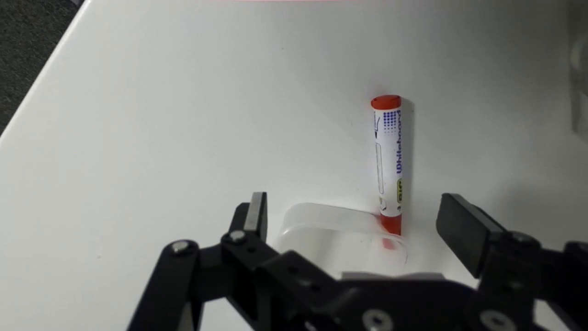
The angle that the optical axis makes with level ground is 66 degrees.
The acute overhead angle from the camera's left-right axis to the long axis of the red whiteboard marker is 81 degrees.
